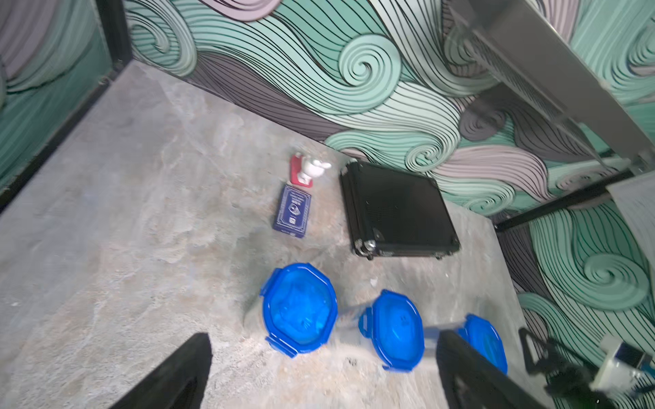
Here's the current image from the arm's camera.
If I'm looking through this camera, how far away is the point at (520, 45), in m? 0.296 m
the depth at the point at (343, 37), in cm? 41.0 cm
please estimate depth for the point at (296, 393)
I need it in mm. 337 mm
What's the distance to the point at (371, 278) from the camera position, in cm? 47.7 cm
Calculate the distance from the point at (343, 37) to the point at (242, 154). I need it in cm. 27.8 cm
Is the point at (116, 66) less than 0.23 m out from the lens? no
